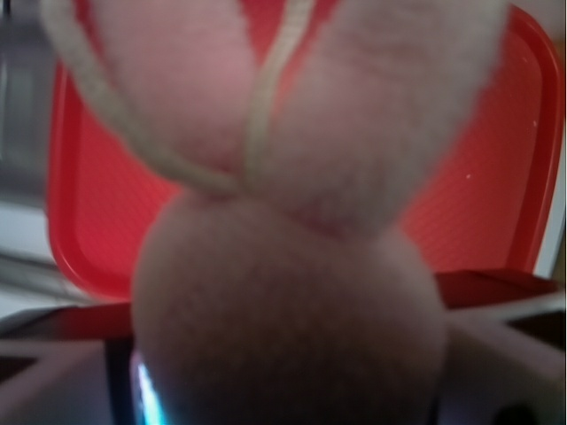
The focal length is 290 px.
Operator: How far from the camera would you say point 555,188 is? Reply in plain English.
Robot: From where the picture was taken, point 555,188 is about 8.3 in away.
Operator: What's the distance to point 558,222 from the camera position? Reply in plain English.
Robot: In camera coordinates, point 558,222 has a depth of 9.3 in.
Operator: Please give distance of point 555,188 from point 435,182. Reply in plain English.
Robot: The distance of point 555,188 from point 435,182 is about 3.8 in.
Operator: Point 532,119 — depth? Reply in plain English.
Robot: The estimated depth of point 532,119 from the camera is 8.7 in.
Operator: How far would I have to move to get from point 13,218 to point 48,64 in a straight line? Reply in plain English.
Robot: The distance of point 13,218 from point 48,64 is about 5.6 in.
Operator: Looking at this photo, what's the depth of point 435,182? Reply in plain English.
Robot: Judging by eye, point 435,182 is 9.1 in from the camera.
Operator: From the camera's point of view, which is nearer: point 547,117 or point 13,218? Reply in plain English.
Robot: In this photo, of point 547,117 and point 13,218, the one closer to the camera is point 547,117.
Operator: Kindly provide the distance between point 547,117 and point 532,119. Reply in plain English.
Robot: The vector from point 547,117 to point 532,119 has a length of 0.5 in.
